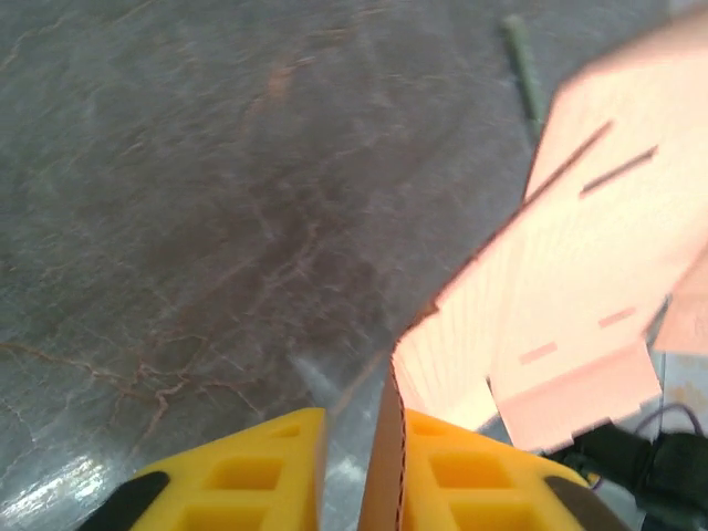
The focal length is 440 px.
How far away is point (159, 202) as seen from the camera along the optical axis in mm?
178

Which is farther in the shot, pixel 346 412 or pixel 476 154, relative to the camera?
pixel 476 154

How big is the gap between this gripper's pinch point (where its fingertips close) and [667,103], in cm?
12.0

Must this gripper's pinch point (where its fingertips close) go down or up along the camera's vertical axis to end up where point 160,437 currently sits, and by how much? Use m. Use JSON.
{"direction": "down", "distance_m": 0.041}

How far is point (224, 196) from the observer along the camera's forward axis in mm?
195

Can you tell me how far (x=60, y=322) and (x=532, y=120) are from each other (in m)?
0.347

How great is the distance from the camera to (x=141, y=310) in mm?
179

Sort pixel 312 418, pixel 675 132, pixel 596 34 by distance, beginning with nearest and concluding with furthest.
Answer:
1. pixel 312 418
2. pixel 675 132
3. pixel 596 34

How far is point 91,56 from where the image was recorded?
156mm

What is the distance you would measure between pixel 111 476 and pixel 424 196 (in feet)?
0.731

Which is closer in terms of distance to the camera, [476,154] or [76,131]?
[76,131]

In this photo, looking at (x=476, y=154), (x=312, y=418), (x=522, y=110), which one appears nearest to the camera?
(x=312, y=418)

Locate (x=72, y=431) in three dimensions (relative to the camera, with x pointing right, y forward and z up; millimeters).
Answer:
(-108, 169, -65)

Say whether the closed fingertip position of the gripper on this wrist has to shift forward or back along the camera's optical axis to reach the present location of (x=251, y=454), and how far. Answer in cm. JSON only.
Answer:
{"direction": "back", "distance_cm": 2.3}

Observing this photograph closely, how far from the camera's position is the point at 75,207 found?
0.159m

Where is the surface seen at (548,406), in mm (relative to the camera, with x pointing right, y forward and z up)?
(113, 245, -79)

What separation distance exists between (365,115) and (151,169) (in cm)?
12.0

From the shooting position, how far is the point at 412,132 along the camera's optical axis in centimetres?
26.6

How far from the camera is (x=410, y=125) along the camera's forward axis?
0.264 m

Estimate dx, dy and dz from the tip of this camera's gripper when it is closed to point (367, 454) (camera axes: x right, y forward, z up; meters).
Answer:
(0.011, 0.187, -0.087)

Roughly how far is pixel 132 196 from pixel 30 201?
33mm

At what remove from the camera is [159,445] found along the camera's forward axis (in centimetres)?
19.2

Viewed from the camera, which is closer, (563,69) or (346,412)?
(346,412)

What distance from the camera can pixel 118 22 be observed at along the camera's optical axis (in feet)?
0.523

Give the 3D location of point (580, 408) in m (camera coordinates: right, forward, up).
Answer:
(0.133, 0.248, -0.082)

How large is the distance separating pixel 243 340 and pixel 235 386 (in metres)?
0.023

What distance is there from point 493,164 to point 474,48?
8.2cm
